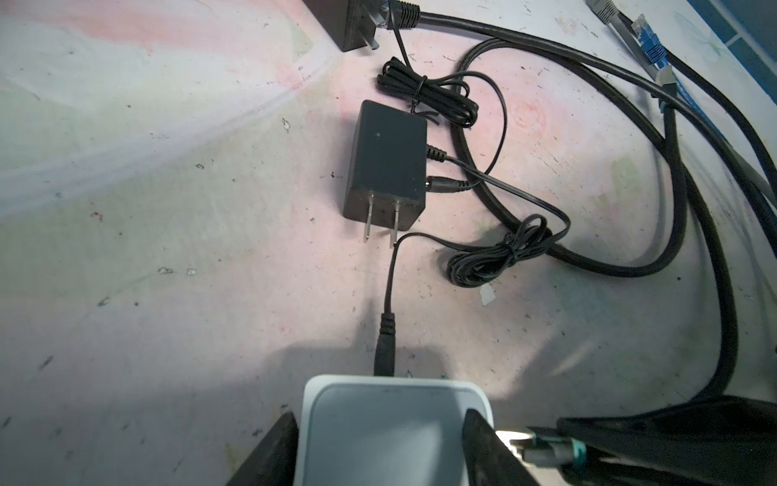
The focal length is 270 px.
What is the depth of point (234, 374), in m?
0.105
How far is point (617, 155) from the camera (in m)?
0.220
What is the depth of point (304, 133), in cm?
14.8
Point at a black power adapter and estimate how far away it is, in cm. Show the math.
Location: (387, 174)
Edges: (350, 167), (425, 179)
Span in the image = √((425 − 350)² + (179 − 167)²) = 76 px
True span ≈ 3.5 cm
Depth = focal length × true span / span in the image = 270 × 3.5 / 76 = 12.4 cm
